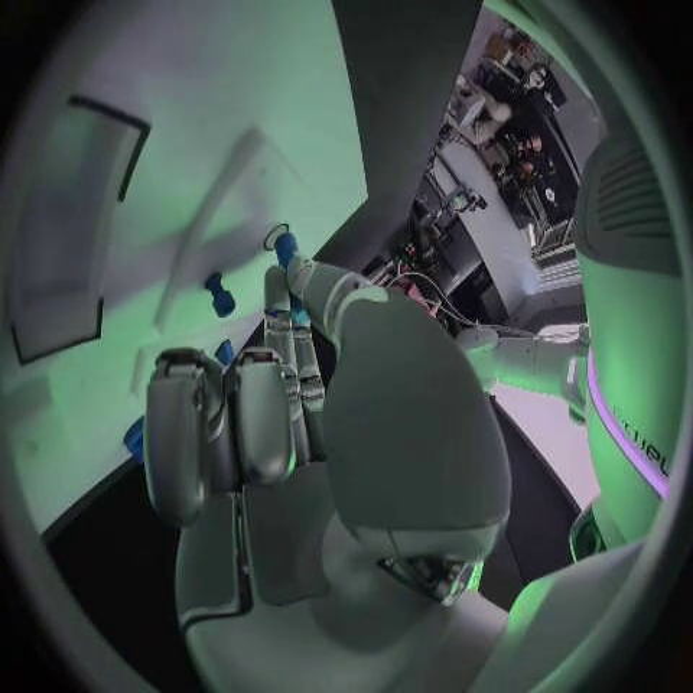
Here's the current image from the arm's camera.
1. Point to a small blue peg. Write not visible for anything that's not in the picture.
x=217, y=296
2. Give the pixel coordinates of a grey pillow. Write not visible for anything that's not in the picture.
not visible
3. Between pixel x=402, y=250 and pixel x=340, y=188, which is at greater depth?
My answer is pixel x=402, y=250.
